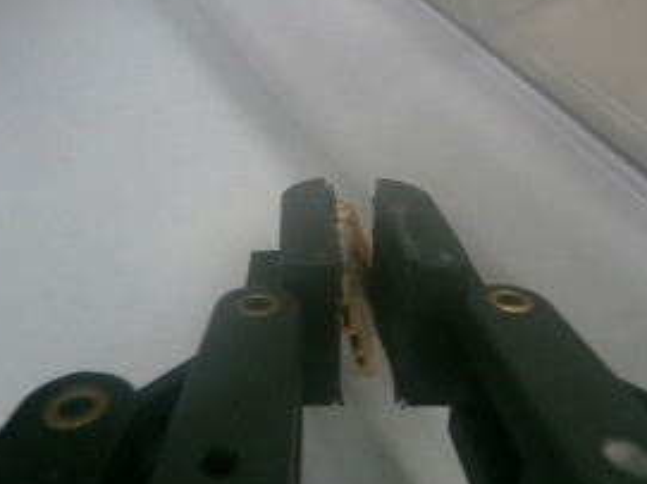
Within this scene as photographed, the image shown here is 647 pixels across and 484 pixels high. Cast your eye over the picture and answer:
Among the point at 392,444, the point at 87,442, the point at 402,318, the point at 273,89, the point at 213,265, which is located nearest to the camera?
the point at 87,442

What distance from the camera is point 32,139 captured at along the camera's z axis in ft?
0.500

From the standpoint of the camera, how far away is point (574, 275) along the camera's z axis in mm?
125

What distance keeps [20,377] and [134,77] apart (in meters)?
0.097

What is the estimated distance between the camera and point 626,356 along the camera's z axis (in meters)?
0.115

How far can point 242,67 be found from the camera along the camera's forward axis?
0.164 metres

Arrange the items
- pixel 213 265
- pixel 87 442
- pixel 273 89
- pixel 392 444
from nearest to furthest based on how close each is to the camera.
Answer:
1. pixel 87 442
2. pixel 392 444
3. pixel 213 265
4. pixel 273 89

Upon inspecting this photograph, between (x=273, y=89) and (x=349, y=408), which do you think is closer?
(x=349, y=408)

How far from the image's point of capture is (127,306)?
0.409 ft

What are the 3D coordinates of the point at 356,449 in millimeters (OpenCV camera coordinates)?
(7, 43, 107)

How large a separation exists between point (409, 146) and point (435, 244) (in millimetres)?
69

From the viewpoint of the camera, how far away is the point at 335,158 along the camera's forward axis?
0.145 meters

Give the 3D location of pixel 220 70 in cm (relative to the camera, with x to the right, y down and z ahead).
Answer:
(-3.3, -5.5, 16.4)

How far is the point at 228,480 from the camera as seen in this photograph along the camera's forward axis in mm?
45

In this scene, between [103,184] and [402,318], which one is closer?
[402,318]

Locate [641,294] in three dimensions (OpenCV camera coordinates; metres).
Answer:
(0.074, 0.012, 0.122)

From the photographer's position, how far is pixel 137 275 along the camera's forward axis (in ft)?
0.422

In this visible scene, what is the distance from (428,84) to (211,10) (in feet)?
0.267

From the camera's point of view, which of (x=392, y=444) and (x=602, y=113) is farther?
(x=602, y=113)

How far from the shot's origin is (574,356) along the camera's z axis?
0.202 ft

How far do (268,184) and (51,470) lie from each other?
10.0 centimetres

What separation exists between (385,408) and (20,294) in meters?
0.093

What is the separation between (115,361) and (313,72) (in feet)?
0.334
